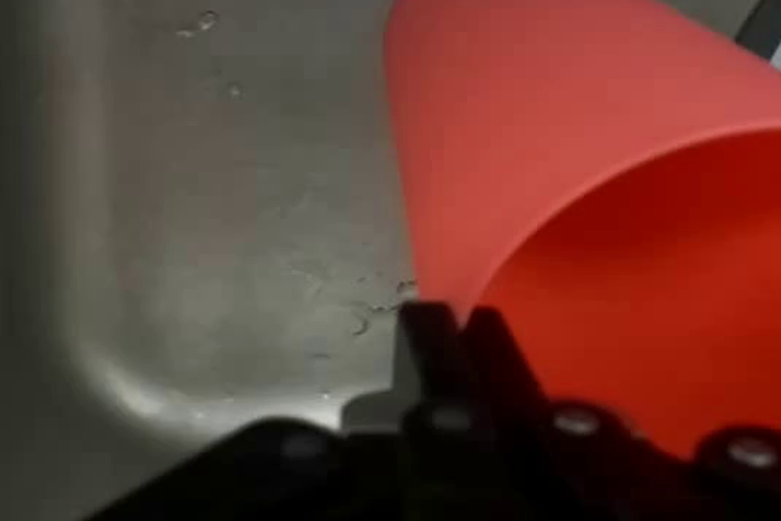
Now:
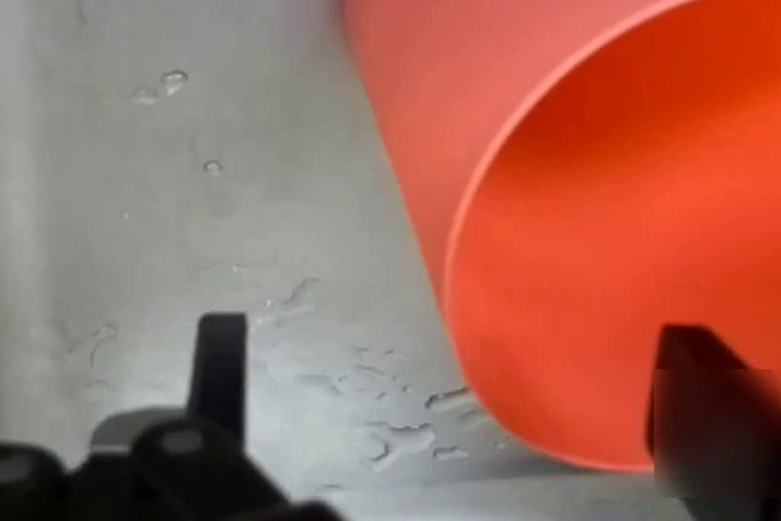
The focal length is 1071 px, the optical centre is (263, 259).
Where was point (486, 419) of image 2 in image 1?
hidden
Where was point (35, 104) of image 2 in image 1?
[105, 33]
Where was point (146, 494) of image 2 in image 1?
on the gripper
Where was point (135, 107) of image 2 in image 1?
[178, 38]
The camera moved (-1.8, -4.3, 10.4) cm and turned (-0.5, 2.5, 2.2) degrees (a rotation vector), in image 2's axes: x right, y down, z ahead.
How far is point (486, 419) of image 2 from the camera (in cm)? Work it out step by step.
Same point in image 1: hidden, so can't triangulate
Estimated depth ≈ 38.3 cm
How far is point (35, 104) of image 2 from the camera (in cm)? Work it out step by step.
Same point in image 1: (105, 33)
Lens distortion: small
Corrected for the turn = (105, 33) rotated by (0.5, -2.5, -2.2) degrees = (48, 29)
Shift in y = 29 − 104 = -75 px
Pixels from centre = 29 − 259 = -230 px
Depth = (focal length × move down − pixels from centre × move ahead) ÷ shift = (1071 × (-4.3) − (-230) × 10.4) ÷ (-75) = (-4605.3 − (-2392)) ÷ (-75) = -2213.3 ÷ (-75) = 29.5 cm
